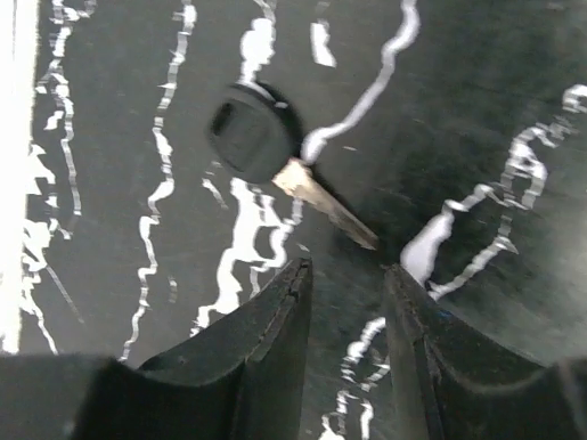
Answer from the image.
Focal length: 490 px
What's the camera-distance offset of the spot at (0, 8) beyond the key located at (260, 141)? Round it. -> Taking the key located at (260, 141) as the reference, the spot at (0, 8) is farther away by 3 centimeters.
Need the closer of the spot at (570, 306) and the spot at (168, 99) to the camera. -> Between the spot at (570, 306) and the spot at (168, 99), the one that comes first in depth is the spot at (570, 306).
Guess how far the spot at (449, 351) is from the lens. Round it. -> The distance from the camera to the spot at (449, 351) is 8 centimeters.
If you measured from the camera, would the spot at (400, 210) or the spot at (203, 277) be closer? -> Between the spot at (400, 210) and the spot at (203, 277), the lens is nearest to the spot at (400, 210).
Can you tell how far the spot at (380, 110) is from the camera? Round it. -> From where the picture was taken, the spot at (380, 110) is about 13 centimeters away.
